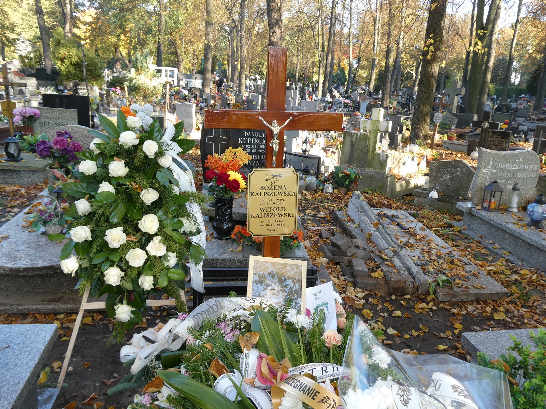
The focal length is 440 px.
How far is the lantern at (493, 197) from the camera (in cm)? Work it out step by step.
Opposite edges: (495, 180), (490, 210)
True size ≈ 30.0 cm
Apparent size = √((495 - 490)² + (210 - 180)²) = 30 px
Depth = focal length × true size / apparent size = 440 × 30.0 / 30 = 440.0 cm
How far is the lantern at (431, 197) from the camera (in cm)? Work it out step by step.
Opposite edges: (435, 189), (431, 208)
True size ≈ 23.6 cm
Apparent size = √((435 - 431)² + (208 - 189)²) = 19 px
Depth = focal length × true size / apparent size = 440 × 23.6 / 19 = 546.5 cm
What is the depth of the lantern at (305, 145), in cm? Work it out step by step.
Opposite edges: (306, 136), (306, 154)
True size ≈ 27.4 cm
Apparent size = 154 - 136 = 18 px
Depth = focal length × true size / apparent size = 440 × 27.4 / 18 = 669.8 cm
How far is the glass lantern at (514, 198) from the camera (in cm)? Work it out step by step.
Opposite edges: (516, 182), (512, 211)
True size ≈ 30.0 cm
Apparent size = √((516 - 512)² + (211 - 182)²) = 29 px
Depth = focal length × true size / apparent size = 440 × 30.0 / 29 = 455.2 cm
